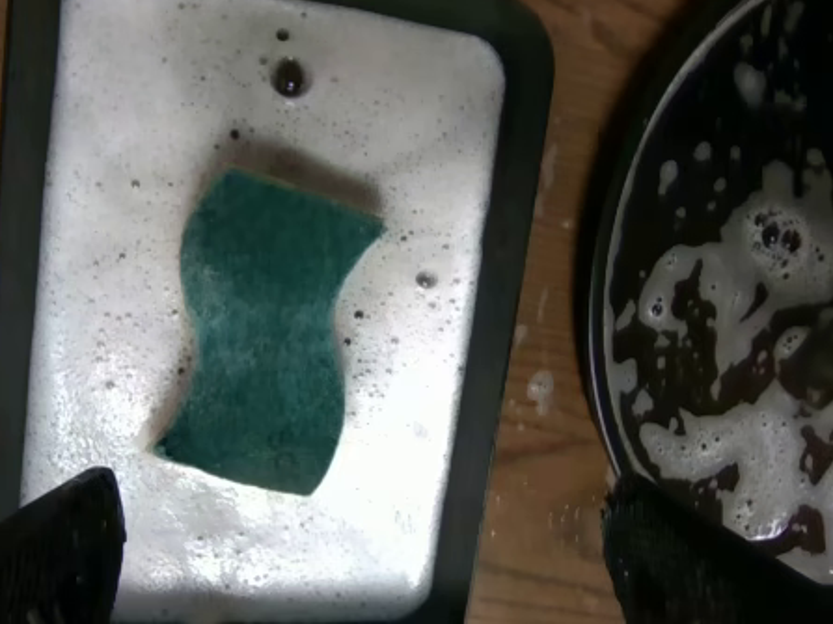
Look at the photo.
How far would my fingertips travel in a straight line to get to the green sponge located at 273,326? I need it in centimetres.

13.9 cm.

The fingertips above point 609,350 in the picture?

No.

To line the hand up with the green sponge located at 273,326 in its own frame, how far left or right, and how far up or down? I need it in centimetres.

Left: 3.4 cm, then down: 4.1 cm.

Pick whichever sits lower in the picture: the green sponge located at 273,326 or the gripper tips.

The gripper tips.

